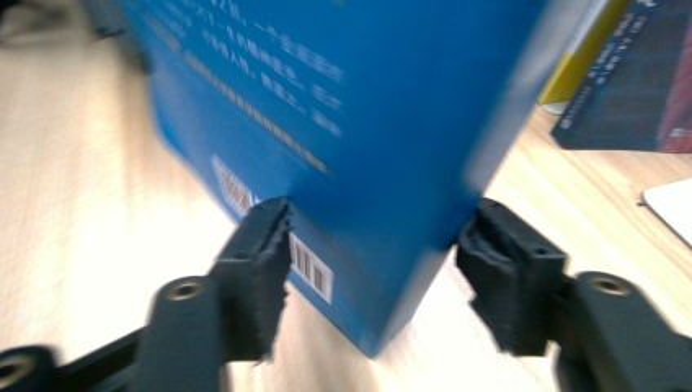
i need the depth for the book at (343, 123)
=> That's 7 centimeters.
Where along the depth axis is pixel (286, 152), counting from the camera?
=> Estimated at 9 centimeters.
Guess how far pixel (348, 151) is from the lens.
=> Maybe 7 centimeters.
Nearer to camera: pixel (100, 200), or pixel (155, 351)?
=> Looks like pixel (155, 351).
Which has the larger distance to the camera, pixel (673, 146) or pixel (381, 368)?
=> Pixel (673, 146).
